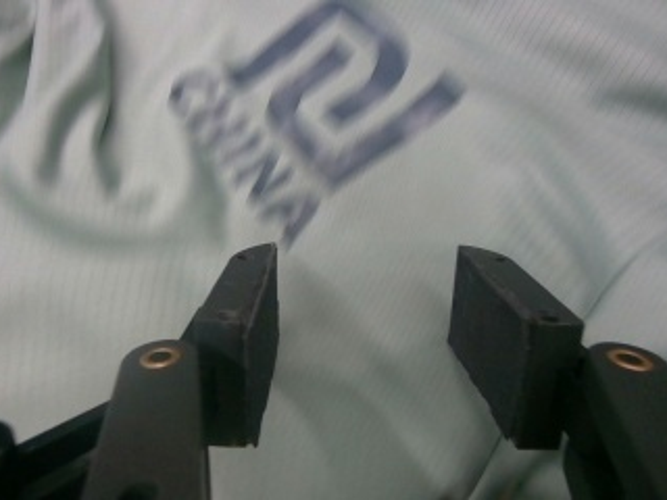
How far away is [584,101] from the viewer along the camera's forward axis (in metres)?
0.15

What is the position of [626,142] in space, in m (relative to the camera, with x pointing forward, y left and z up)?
(0.144, -0.093, 0.034)

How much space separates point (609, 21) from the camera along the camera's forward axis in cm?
16.6

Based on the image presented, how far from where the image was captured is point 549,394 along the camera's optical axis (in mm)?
66

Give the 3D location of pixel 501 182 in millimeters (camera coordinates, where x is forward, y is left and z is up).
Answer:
(107, -39, 16)

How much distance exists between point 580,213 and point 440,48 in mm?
92

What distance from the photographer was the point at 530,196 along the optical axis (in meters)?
0.10

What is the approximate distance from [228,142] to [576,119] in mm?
115

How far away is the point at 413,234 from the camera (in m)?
0.10

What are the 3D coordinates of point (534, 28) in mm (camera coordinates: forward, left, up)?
(165, -73, 81)

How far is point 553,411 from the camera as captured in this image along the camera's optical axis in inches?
2.61

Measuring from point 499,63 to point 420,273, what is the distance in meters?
0.10

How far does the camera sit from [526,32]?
0.542ft

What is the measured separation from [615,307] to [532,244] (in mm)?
20

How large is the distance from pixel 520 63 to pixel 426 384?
0.417 feet

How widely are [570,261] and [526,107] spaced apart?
78mm

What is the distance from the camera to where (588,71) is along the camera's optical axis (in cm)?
15.7

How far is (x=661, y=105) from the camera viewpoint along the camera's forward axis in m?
0.15
